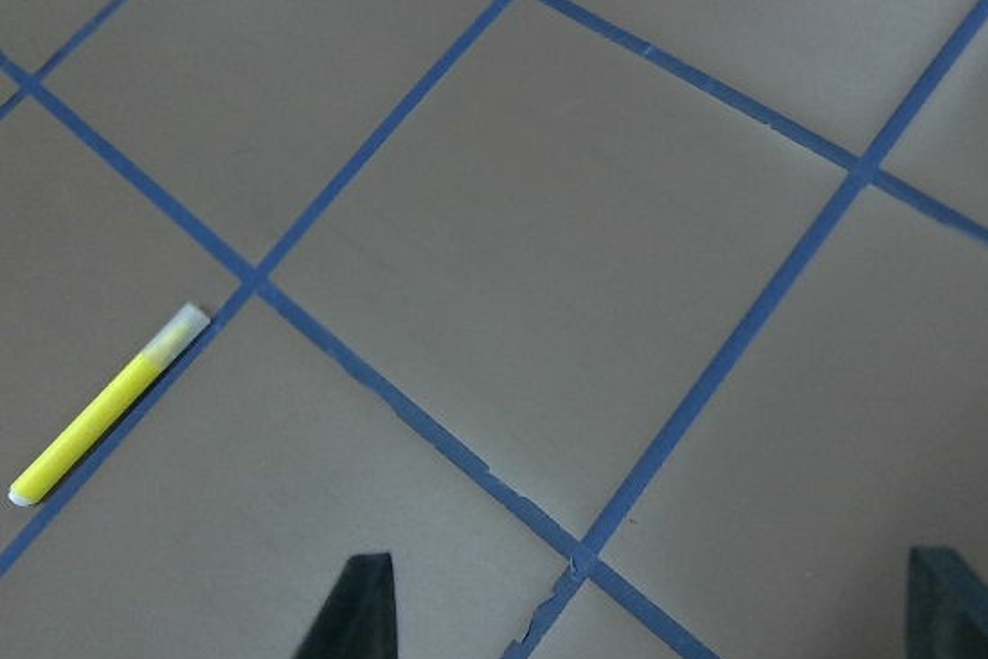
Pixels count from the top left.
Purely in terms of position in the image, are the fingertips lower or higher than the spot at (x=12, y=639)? Higher
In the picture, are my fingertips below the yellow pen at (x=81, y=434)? Yes
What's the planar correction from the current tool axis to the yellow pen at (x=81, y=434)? 28.2 centimeters to the left / 6.3 centimeters down
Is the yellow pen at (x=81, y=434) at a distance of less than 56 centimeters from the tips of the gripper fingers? Yes
